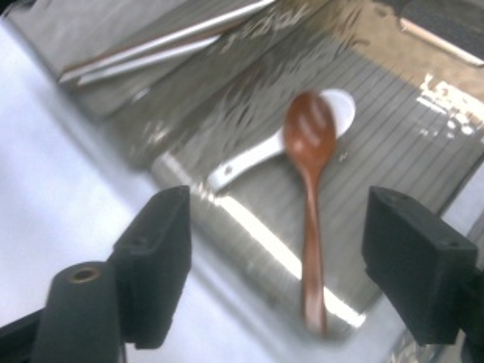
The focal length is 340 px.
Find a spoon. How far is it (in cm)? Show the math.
Location: (310, 131)
Edge pixels: (309, 92), (309, 329)
Size in pixels = 329 - 92 = 237 px
Physical size ~ 17.4 cm
Distance from the camera = focal length * physical size / size in pixels = 340 * 17.4 / 237 = 25.0 cm
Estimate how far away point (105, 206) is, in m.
0.274
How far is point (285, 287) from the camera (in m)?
0.238
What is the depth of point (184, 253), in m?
0.090
